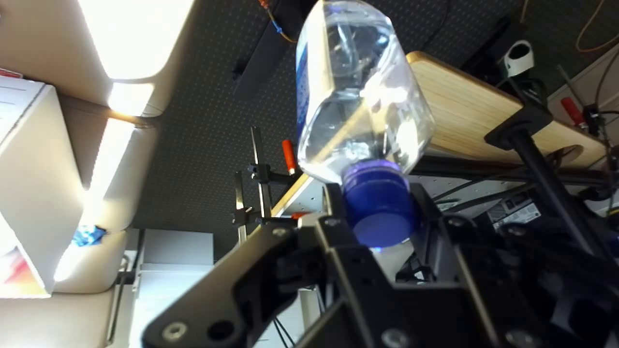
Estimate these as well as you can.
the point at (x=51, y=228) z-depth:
0.764 metres
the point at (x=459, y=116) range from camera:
0.539 metres
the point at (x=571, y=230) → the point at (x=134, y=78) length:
0.792 metres
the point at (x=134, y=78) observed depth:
0.707 metres
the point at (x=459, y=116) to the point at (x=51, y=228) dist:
0.840 metres
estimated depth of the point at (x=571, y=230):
0.493 metres
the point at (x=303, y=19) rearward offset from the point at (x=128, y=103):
0.313 metres
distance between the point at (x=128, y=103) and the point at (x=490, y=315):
0.845 metres
